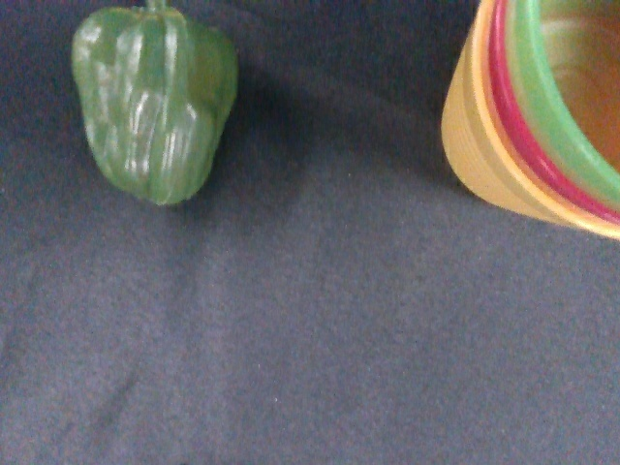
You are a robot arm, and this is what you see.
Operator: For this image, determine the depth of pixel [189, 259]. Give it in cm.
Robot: 20.9 cm.
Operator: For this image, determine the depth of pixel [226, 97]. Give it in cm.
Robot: 18.1 cm.
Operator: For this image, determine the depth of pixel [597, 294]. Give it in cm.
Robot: 20.5 cm.
